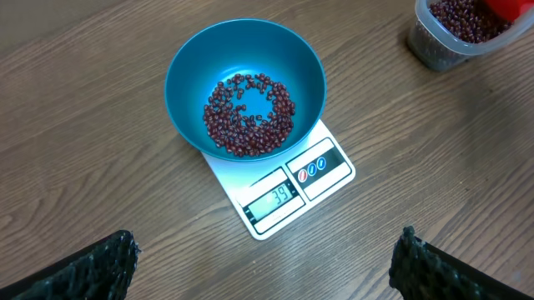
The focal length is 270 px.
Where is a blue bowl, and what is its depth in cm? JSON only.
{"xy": [244, 46], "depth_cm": 33.0}
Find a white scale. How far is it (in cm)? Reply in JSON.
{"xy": [275, 187], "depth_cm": 33.0}
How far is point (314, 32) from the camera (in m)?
0.428
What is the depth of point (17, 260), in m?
0.318
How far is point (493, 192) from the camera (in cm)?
35.0
